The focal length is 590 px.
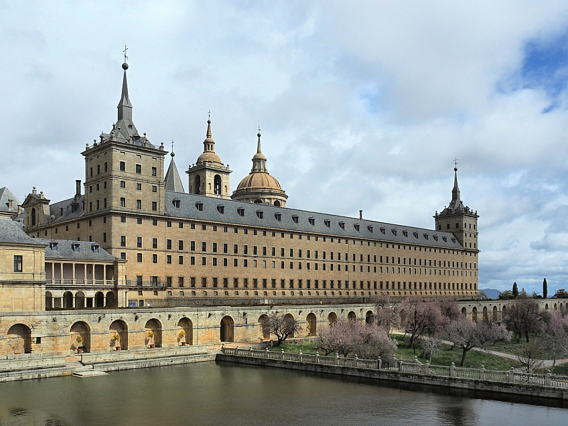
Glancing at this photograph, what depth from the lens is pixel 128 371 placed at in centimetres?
5116

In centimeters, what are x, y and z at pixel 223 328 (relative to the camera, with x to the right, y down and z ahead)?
(-694, 1323, 6750)

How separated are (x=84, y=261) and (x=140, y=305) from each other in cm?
894

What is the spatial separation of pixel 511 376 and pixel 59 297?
1773 inches

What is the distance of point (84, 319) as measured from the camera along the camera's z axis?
175 ft

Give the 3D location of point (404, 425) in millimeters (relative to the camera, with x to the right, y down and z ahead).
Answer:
(6890, 12119, 33594)

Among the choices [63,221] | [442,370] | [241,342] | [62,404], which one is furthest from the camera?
[63,221]

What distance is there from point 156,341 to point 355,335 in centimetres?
2006

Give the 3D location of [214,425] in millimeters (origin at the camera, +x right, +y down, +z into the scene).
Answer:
(-3925, 12040, 33375)

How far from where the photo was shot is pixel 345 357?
54469 millimetres

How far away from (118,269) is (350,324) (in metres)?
27.1

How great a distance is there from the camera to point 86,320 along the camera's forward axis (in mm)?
53656

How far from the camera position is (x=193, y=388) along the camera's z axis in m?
43.7

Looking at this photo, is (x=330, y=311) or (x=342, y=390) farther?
(x=330, y=311)

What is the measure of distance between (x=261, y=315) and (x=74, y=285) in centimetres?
2130

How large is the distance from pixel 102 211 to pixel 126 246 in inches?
206

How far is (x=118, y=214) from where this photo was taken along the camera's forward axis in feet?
231

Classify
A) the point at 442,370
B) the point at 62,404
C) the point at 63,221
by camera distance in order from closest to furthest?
the point at 62,404
the point at 442,370
the point at 63,221

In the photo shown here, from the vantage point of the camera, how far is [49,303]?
62.3m

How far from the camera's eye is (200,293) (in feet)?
257

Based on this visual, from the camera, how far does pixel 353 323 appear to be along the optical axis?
214 feet

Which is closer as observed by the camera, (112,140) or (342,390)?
(342,390)

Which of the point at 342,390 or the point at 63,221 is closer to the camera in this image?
the point at 342,390
